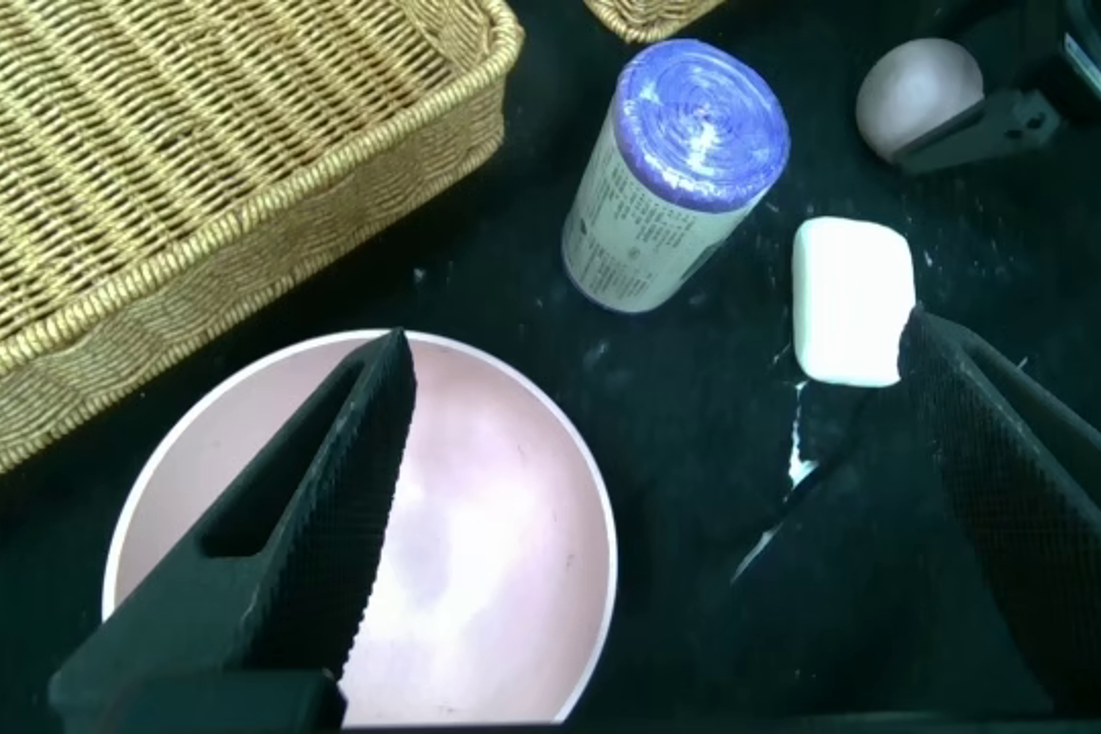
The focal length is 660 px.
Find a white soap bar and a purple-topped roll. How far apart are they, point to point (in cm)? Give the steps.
White soap bar: pixel (853, 272), depth ≈ 33.3 cm
Purple-topped roll: pixel (690, 151), depth ≈ 21.7 cm
Offset across the image ≈ 10.1 cm
Depth offset = 33.3 - 21.7 = 11.6 cm
Distance = √(offset across the image² + depth offset²) = √(10.1² + 11.6²) = 15.4 cm
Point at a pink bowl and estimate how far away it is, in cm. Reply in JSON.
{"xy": [478, 645], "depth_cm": 25.9}
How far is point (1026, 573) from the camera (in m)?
0.085
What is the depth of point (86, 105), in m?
0.282
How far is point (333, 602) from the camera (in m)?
0.085
